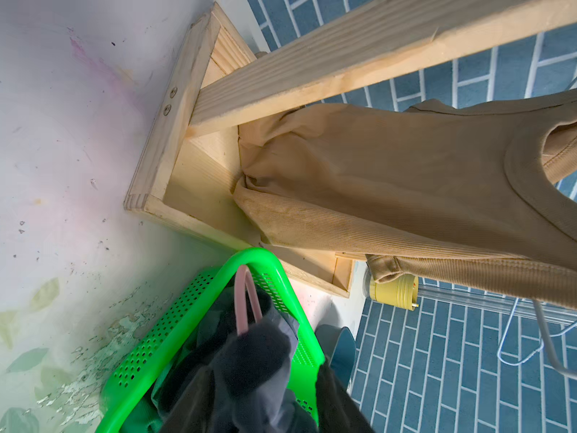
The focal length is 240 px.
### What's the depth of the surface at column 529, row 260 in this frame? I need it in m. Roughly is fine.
0.19

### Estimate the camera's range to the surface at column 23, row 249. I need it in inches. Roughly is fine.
7

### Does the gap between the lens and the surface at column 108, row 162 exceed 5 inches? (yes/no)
Yes

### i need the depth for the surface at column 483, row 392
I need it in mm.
730

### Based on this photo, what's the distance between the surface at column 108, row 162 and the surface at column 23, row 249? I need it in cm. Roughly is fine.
10

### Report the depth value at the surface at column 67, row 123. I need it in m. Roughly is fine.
0.21

